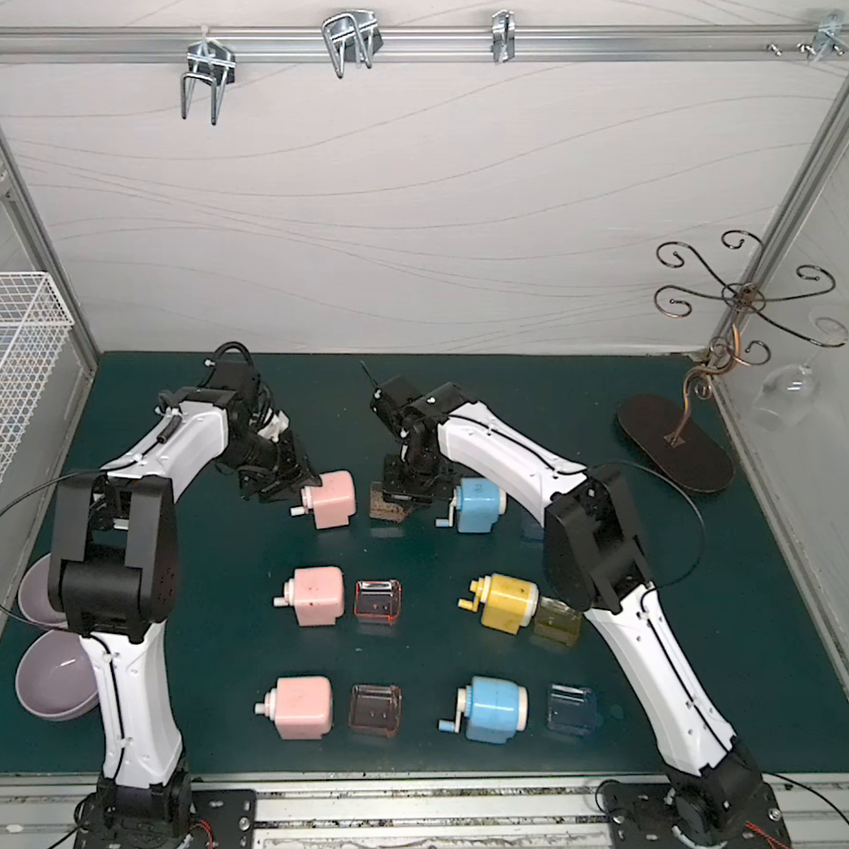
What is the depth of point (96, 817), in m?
0.752
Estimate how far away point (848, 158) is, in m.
0.932
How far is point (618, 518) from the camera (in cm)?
64.8
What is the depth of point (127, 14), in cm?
82.0
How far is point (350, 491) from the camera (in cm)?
96.3
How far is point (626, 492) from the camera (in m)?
0.648
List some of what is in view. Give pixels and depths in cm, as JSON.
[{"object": "yellow sharpener", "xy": [508, 604], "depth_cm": 85.2}, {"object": "blue sharpener front row", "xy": [491, 709], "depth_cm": 75.9}, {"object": "metal hook", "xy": [349, 36], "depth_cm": 78.4}, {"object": "metal hook", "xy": [210, 62], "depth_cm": 79.8}, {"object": "blue tray front row", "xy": [570, 709], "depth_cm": 83.8}, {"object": "metal hook small", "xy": [503, 45], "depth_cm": 79.6}]
